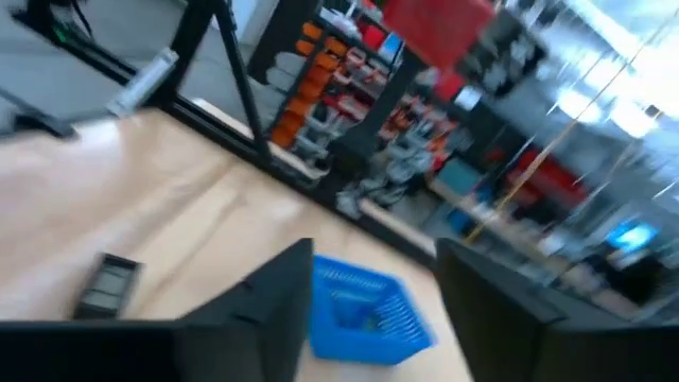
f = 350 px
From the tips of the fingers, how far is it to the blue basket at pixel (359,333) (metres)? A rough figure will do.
0.28 m
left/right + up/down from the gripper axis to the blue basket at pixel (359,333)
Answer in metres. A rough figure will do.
0.01 m right; 0.21 m down
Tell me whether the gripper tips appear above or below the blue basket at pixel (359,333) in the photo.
above
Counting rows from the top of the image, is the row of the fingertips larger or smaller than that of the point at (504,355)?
smaller
